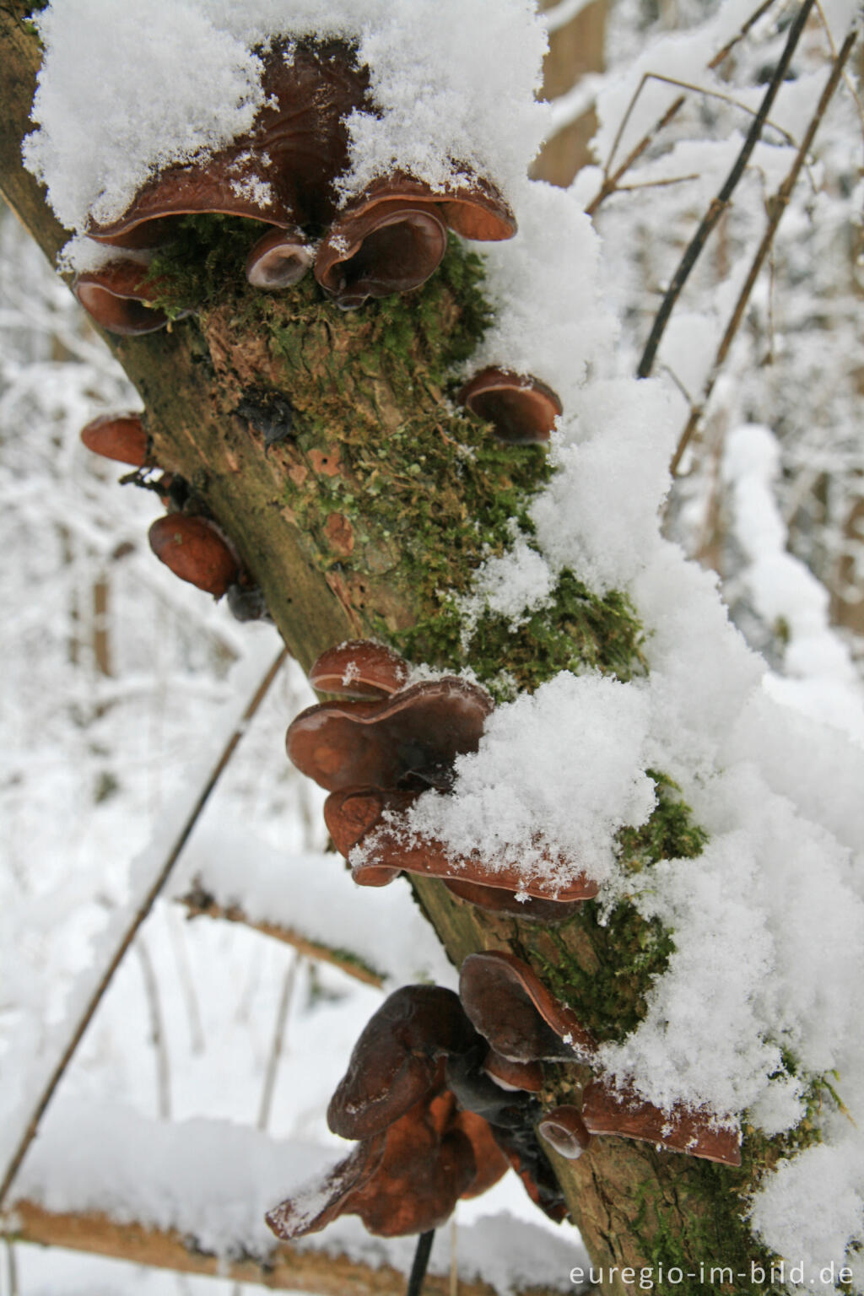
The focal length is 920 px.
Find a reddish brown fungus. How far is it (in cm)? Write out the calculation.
Position in the image: (261, 159)
Opposite edges: (125, 246), (365, 75)
Apparent span = √((365 − 125)² + (246 − 75)²) = 295 px
Physical span ≈ 8.6 cm
Depth = focal length × physical span ÷ apparent span = 920 × 8.6 ÷ 295 = 26.8 cm
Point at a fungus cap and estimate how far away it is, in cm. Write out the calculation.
Position in the image: (658, 1124)
Opposite edges: (582, 1099), (740, 1150)
Apparent span = √((740 − 582)² + (1150 − 1099)²) = 166 px
Physical span ≈ 4.4 cm
Depth = focal length × physical span ÷ apparent span = 920 × 4.4 ÷ 166 = 24.4 cm
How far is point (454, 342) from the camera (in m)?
0.315
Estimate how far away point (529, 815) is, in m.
0.254
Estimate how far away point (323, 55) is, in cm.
27.4
